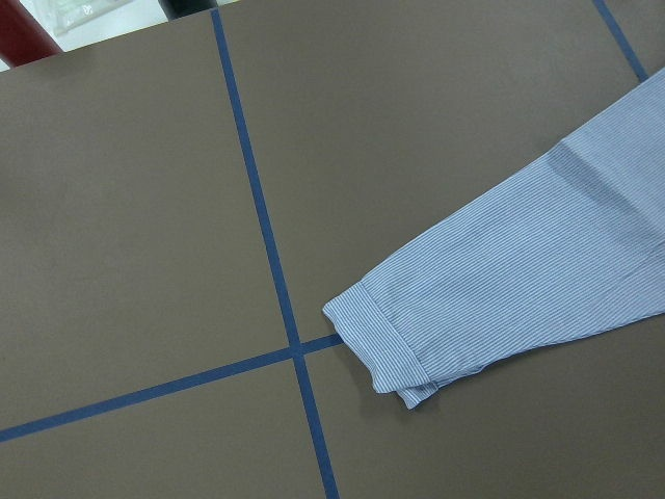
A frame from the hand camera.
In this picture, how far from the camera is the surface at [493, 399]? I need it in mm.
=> around 405 millimetres
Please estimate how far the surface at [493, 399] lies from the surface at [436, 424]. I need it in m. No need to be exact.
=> around 0.05 metres
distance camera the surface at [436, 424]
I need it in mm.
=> around 403 millimetres
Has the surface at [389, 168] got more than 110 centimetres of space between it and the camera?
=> no
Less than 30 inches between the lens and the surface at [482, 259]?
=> yes
